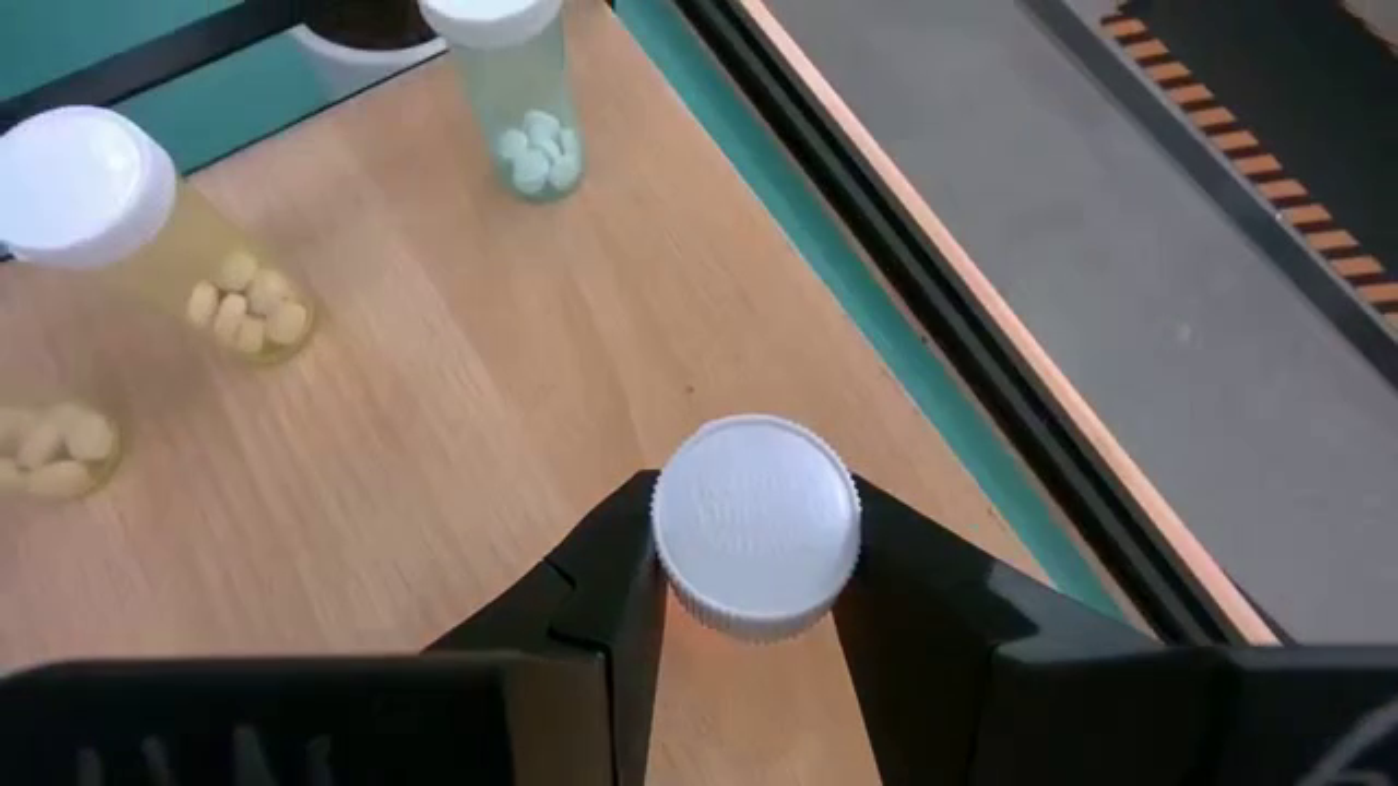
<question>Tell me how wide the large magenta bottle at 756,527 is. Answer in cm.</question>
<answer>2.4 cm</answer>
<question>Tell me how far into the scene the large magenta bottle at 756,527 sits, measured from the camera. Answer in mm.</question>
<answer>78 mm</answer>
